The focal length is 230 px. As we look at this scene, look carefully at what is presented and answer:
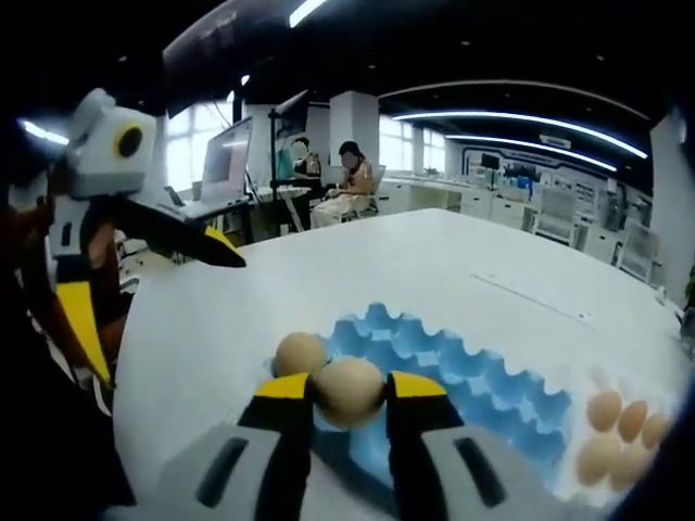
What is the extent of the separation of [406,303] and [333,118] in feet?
15.145

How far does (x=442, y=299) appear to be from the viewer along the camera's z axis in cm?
31.3

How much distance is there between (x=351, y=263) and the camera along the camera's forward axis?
0.434 meters

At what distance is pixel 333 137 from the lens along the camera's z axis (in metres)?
3.939

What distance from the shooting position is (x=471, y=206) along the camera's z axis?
7.391 ft

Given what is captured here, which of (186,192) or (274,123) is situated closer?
(274,123)

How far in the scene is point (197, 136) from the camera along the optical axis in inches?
113.18

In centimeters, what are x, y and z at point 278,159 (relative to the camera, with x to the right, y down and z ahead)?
(-55.6, -85.0, 155.5)

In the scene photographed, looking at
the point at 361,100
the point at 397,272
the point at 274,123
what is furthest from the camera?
the point at 361,100

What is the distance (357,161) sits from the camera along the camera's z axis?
6.613ft

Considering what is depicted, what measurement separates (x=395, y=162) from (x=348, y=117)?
204.8 cm

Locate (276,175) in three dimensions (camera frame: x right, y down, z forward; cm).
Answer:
(-58.2, -73.6, 162.0)

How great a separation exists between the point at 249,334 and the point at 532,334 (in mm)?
360

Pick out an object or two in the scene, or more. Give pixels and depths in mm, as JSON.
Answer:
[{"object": "brown egg", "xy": [350, 389], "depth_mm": 98}, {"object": "blue egg tray", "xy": [478, 384], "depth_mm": 133}]

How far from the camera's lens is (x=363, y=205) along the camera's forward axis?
2.186 metres

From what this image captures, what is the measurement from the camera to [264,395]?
7.7 centimetres

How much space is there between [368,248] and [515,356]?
380 mm

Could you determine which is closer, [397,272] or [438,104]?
[397,272]
